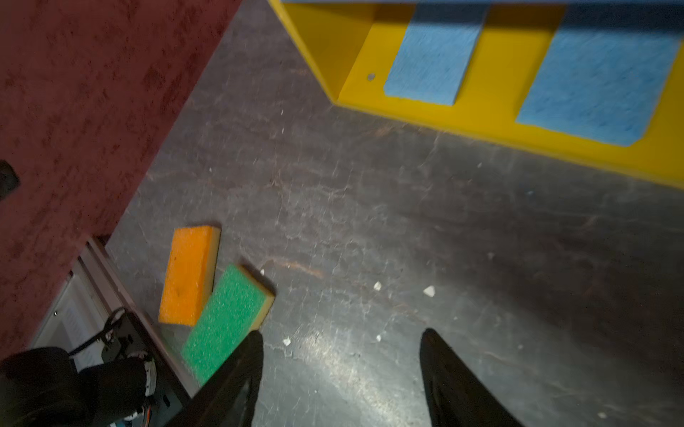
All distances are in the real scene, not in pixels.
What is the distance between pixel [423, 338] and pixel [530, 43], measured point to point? 274 millimeters
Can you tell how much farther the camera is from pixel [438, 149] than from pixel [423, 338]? 156 millimeters
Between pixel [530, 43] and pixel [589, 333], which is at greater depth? pixel [530, 43]
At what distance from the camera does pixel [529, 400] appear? 177 millimeters
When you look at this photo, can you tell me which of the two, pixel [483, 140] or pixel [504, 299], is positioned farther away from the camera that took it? pixel [483, 140]
